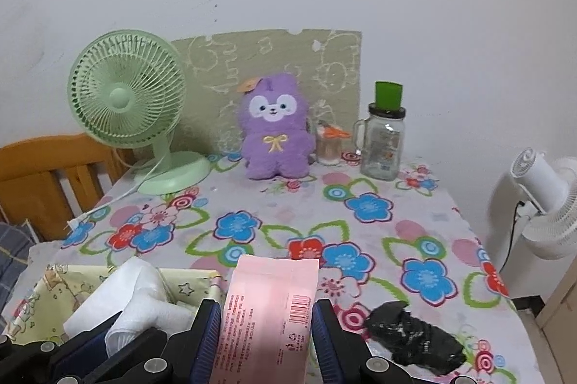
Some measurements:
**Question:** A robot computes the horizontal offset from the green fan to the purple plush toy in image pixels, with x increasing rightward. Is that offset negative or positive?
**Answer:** Positive.

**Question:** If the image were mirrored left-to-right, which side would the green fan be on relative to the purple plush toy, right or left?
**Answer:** Right.

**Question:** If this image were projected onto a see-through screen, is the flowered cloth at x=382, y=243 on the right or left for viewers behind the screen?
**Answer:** Left.

